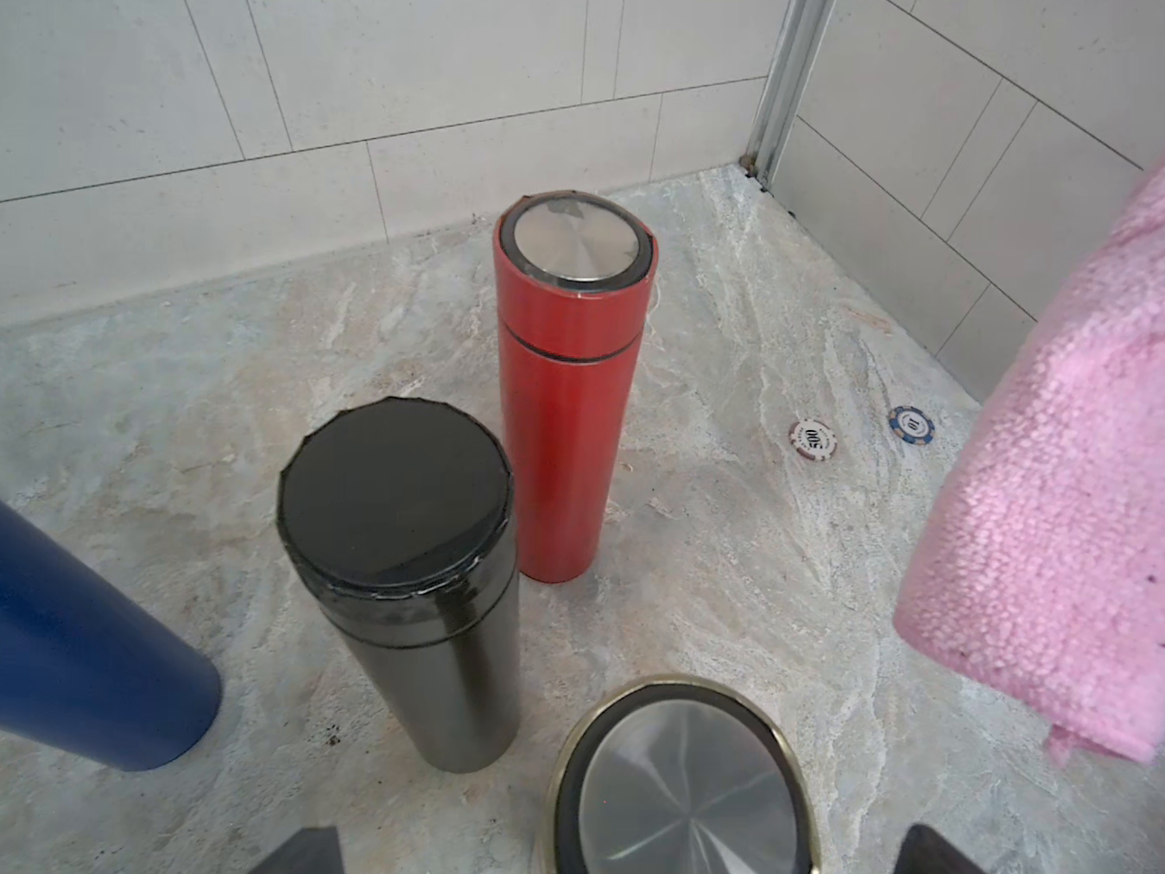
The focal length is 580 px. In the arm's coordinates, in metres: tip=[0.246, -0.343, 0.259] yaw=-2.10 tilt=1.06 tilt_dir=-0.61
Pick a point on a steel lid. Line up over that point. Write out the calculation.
Steel lid: pixel (572, 238)
Where the gripper would land: (588, 866)
Gap right in the picture ≈ -0.012 m
Gap up in the picture ≈ 0.195 m
Picture right, in the arm's axes = (cos(yaw), sin(yaw)) = (cos(-2.10), sin(-2.10)) = (-0.505, -0.863)
Picture up, in the arm's axes = (-sin(yaw), cos(yaw)) = (0.863, -0.505)
Move = gap right × picture right + gap up × picture up = -0.012 × (-0.505, -0.863) + 0.195 × (0.863, -0.505) = (0.174, -0.088) m
Target = tip + move = (0.246, -0.343) + (0.174, -0.088) = (0.420, -0.431) m
Distance to move = √(0.174² + (-0.088)²) = 0.195 m
Lined up to begin with (within 0.02 m)? 0.195 ≥ 0.02, so no
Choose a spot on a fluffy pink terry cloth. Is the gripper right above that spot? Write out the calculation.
Fluffy pink terry cloth: pixel (1118, 486)
Where the gripper would land: (588, 866)
Gap right in the picture ≈ 0.121 m
Gap up in the picture ≈ 0.071 m
Picture right, in the arm's axes = (cos(yaw), sin(yaw)) = (cos(-2.10), sin(-2.10)) = (-0.505, -0.863)
Picture up, in the arm's axes = (-sin(yaw), cos(yaw)) = (0.863, -0.505)
Move = gap right × picture right + gap up × picture up = 0.121 × (-0.505, -0.863) + 0.071 × (0.863, -0.505) = (0.000, -0.140) m
Target = tip + move = (0.246, -0.343) + (0.000, -0.140) = (0.246, -0.483) m
Distance to move = √(0.000² + (-0.140)²) = 0.140 m
Lined up (within 0.02 m)? 0.140 ≥ 0.02, so no
